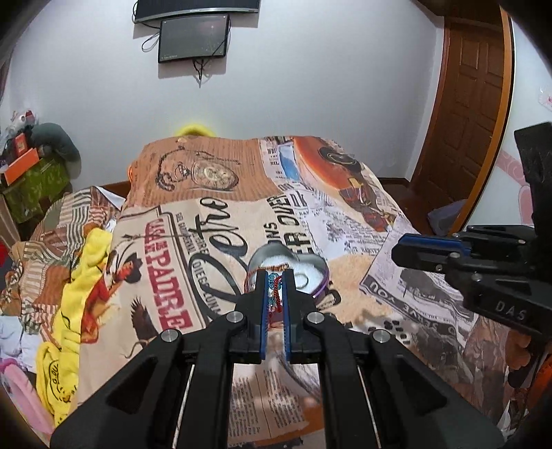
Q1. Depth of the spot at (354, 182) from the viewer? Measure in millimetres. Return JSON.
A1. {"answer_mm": 621}

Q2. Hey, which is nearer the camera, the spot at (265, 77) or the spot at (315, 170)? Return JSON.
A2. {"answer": "spot at (315, 170)"}

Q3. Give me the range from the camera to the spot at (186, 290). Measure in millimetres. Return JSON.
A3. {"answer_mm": 247}

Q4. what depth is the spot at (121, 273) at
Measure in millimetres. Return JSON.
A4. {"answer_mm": 240}

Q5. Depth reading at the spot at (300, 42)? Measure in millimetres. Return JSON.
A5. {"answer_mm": 982}

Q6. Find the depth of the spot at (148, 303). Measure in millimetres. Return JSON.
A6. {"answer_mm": 213}

